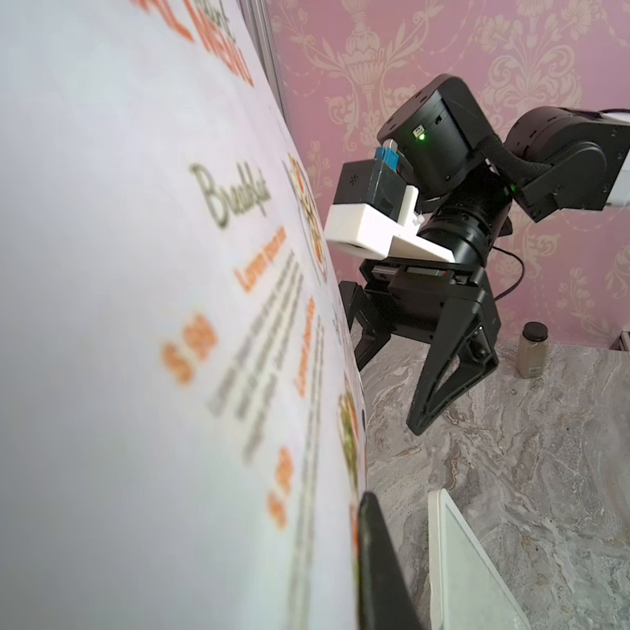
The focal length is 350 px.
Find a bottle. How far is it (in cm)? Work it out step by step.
Position in the image: (532, 353)
Opposite edges: (529, 377), (536, 322)
Apparent size = √((536 − 529)² + (377 − 322)²) = 55 px
Actual size ≈ 11.2 cm
Depth = focal length × actual size / apparent size = 350 × 11.2 / 55 = 71.3 cm
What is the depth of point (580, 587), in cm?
45.7
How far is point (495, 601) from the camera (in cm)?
33.0
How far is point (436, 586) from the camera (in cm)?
23.9
